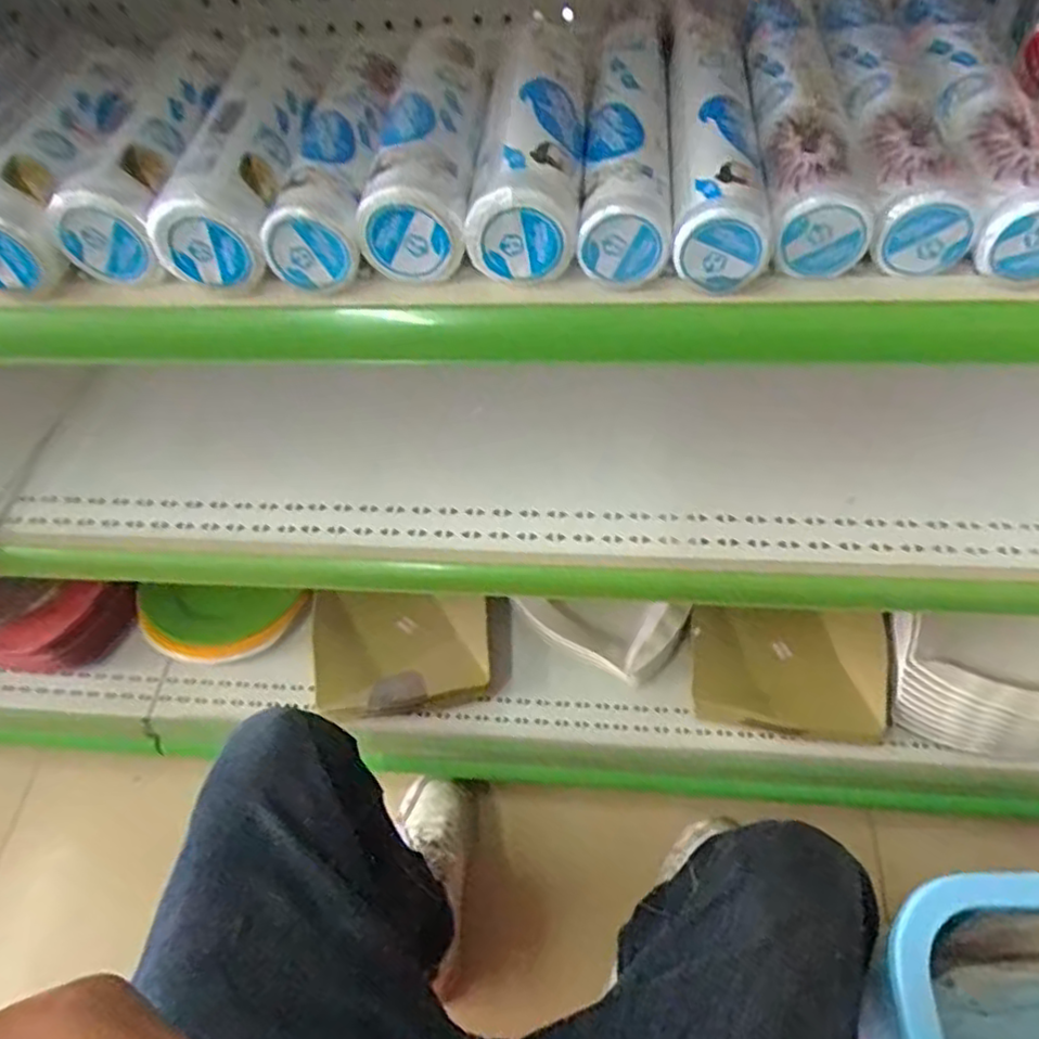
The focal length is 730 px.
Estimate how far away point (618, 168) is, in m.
0.406
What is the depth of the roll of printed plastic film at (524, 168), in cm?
41.8
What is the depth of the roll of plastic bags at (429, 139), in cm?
42.8
